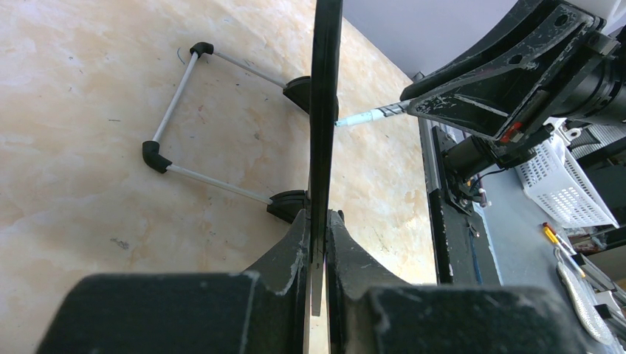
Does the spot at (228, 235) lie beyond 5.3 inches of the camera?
yes
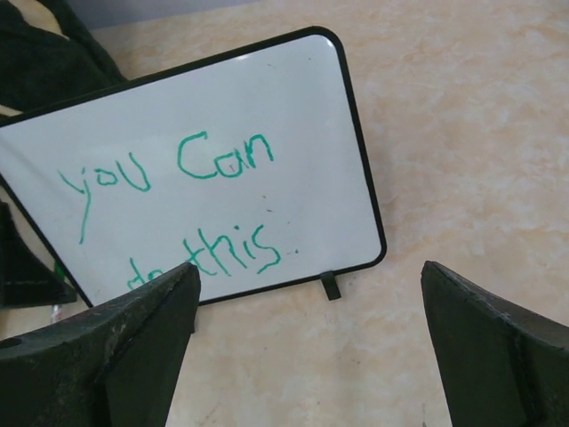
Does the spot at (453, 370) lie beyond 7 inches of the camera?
no
